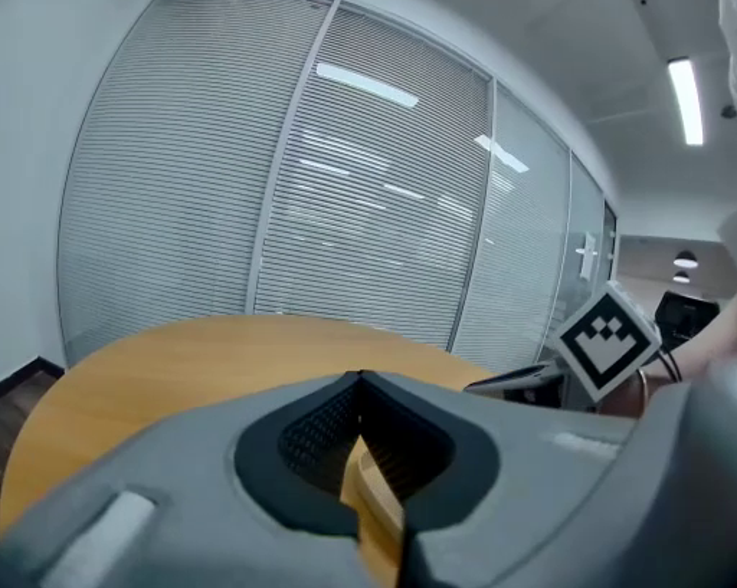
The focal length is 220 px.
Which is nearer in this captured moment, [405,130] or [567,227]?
[405,130]

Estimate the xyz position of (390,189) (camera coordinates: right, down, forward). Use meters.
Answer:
(0.103, -0.478, 0.912)

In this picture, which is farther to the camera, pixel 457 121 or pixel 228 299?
pixel 457 121

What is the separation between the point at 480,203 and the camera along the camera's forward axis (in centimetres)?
109.0

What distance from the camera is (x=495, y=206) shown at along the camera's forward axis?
112.6 centimetres

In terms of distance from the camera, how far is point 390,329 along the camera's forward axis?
1.092m

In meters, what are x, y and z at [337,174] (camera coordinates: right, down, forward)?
(-0.132, -0.502, 0.824)

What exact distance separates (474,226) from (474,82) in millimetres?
946

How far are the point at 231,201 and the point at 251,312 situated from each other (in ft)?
1.500

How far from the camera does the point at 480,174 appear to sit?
1.046m

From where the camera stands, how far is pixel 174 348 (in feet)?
1.306

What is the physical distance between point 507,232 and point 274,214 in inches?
52.44

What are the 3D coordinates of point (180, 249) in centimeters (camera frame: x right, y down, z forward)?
(-75.4, -15.8, 69.7)

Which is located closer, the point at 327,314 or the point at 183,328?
the point at 183,328

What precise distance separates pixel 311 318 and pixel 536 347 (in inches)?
74.09

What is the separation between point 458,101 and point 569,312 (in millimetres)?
2139

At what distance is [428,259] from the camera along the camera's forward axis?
1.063 m

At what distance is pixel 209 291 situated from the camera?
776 millimetres

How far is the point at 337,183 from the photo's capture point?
83.3 centimetres

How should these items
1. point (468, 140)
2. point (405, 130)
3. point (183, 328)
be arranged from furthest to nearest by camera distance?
point (468, 140)
point (405, 130)
point (183, 328)

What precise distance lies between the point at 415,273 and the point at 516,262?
0.799 metres

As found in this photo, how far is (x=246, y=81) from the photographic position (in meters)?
0.587

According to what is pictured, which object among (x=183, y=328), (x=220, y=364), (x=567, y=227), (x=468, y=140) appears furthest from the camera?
(x=567, y=227)
